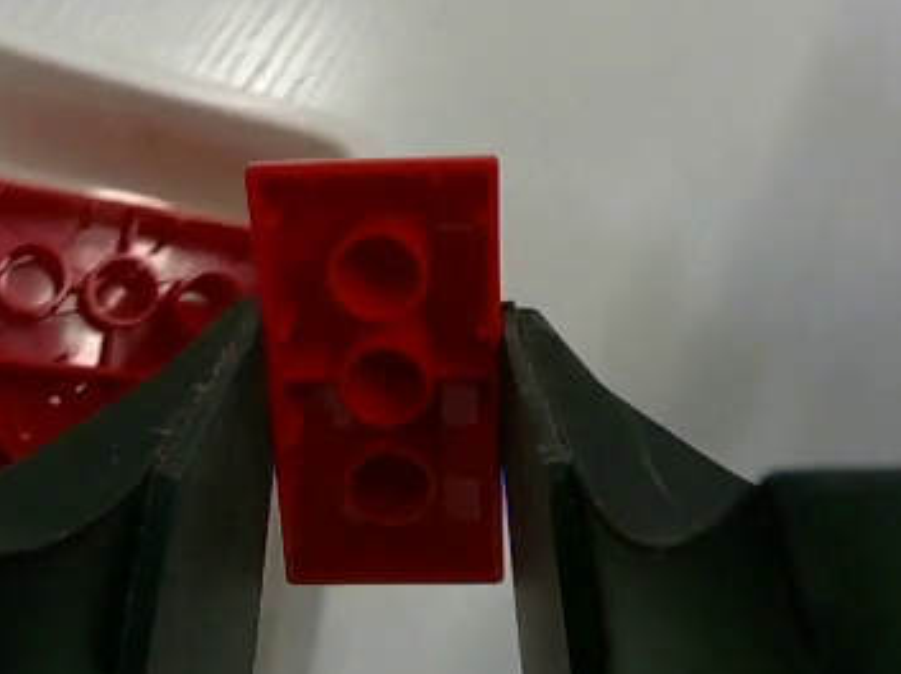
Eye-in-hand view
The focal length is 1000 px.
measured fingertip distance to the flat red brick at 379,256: 2.3 centimeters
